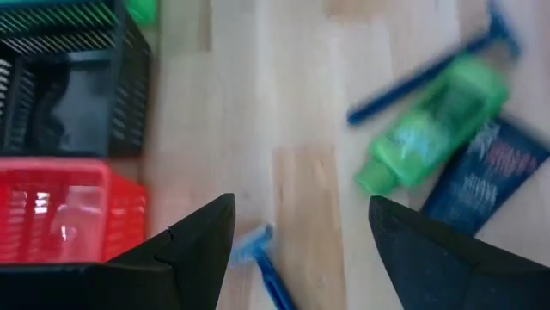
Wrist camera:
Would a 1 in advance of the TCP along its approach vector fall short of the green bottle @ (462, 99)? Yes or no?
Yes.

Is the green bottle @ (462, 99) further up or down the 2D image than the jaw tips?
Up.

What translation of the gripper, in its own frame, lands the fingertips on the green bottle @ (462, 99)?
Right 11.1 cm; up 3.0 cm; forward 8.7 cm.

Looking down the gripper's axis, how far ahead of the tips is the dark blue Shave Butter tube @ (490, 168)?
7.3 cm.

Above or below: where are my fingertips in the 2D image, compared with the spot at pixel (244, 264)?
Above.

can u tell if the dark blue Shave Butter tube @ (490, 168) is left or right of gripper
Right.

